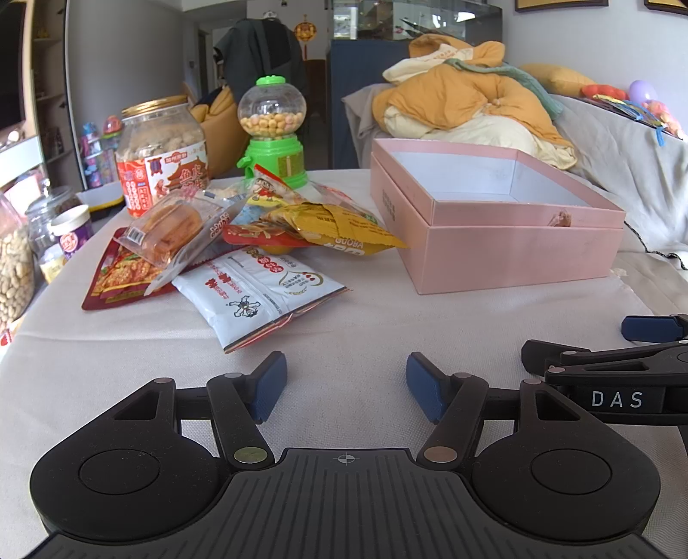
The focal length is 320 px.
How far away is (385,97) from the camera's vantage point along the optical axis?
1.072 m

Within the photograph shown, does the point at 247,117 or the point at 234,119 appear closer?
the point at 247,117

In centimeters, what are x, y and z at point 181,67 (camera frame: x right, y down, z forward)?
(-256.9, -339.6, 371.7)

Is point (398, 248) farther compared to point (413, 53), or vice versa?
point (413, 53)

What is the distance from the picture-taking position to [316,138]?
9.817 ft

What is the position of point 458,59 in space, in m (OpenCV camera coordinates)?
(0.428, -0.846, 0.941)

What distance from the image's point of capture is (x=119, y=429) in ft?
0.190

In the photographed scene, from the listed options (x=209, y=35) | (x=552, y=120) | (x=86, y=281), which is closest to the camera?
(x=86, y=281)

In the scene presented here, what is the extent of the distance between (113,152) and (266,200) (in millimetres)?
3228

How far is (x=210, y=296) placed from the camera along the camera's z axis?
0.181 metres

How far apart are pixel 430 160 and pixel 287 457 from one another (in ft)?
1.176

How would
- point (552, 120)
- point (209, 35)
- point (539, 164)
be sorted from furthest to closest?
point (209, 35), point (552, 120), point (539, 164)

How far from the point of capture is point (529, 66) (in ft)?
3.135

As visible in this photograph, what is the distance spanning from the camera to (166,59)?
3.196 m

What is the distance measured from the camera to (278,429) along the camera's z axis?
13.2 centimetres

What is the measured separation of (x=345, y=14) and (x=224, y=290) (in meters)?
1.698

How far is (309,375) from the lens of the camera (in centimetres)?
15.8

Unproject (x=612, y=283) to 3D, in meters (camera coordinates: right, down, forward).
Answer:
(0.246, 0.000, 0.219)

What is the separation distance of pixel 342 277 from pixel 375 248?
3.3cm

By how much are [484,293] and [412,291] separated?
53 millimetres

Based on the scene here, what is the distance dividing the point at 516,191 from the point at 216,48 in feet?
4.349

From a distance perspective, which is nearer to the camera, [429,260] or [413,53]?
[429,260]

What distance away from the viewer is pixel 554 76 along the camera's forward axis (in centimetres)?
80.9
